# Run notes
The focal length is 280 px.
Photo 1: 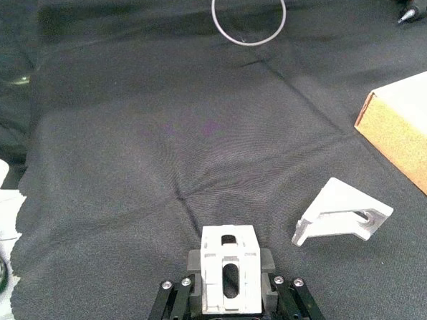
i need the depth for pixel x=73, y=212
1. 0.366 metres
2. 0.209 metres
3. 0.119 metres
2
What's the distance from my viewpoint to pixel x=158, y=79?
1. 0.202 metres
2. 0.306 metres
2
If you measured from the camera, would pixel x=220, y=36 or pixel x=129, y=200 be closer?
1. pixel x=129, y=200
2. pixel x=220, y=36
1
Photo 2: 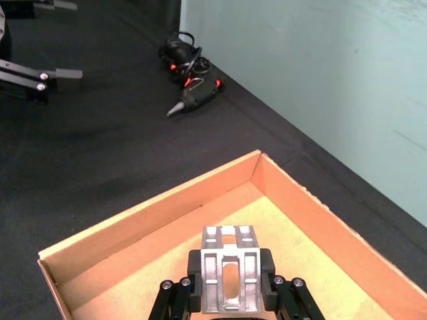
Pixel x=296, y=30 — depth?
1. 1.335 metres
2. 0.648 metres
2
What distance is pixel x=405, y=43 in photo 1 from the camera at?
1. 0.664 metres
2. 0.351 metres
2
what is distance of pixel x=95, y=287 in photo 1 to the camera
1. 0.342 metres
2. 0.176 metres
2
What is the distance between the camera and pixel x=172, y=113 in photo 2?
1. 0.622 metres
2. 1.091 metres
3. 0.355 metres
3
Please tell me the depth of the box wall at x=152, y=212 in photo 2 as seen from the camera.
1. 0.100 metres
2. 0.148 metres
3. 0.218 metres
3
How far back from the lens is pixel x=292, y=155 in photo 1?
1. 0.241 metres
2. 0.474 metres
1
